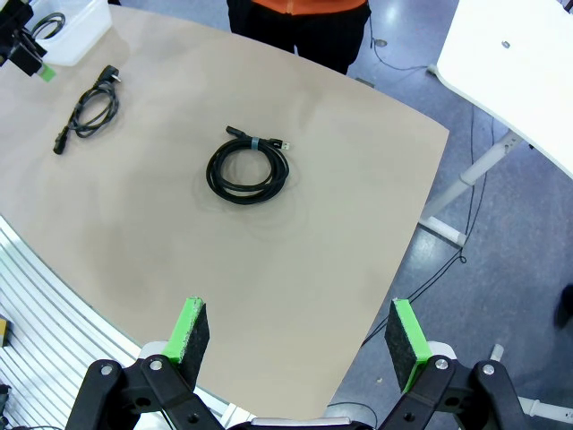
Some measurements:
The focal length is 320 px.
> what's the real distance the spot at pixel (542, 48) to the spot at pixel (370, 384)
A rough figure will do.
57 in
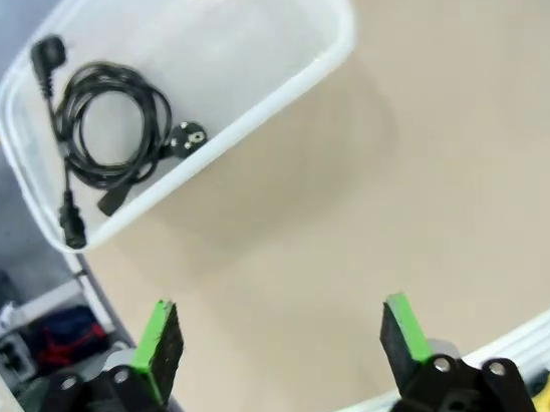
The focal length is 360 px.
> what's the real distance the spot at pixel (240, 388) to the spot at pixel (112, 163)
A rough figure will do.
13 in
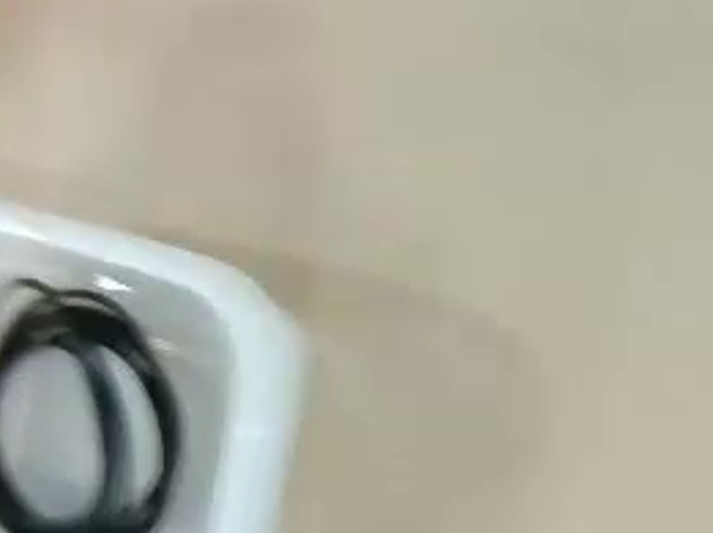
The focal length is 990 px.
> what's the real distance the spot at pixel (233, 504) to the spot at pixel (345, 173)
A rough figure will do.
7 in
